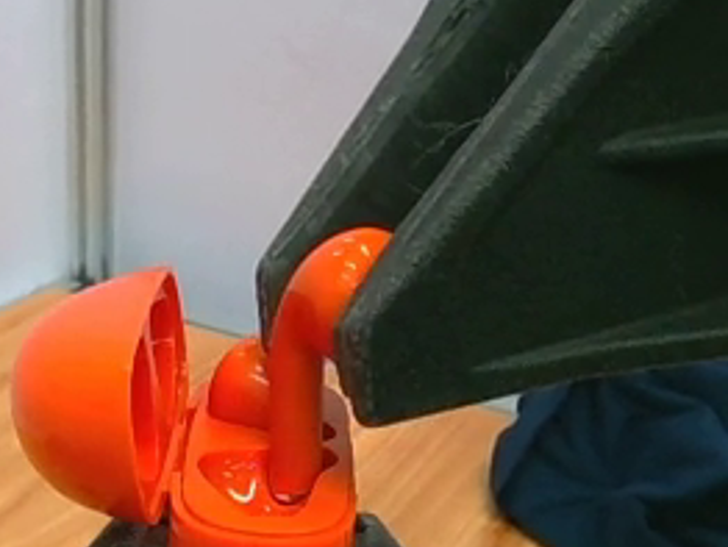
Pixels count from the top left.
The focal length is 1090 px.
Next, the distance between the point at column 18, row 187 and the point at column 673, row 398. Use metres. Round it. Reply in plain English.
~0.56 m
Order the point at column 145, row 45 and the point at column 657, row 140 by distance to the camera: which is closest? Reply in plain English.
The point at column 657, row 140 is closer to the camera.
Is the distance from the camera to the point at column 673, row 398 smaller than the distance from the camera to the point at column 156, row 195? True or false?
True.
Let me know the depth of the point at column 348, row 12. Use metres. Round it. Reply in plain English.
Close to 0.84 m.
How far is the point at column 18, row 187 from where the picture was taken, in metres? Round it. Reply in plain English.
Approximately 0.90 m.
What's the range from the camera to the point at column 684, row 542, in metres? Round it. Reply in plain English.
About 0.57 m.
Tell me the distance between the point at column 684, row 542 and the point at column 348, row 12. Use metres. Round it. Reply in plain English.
It's about 0.47 m.
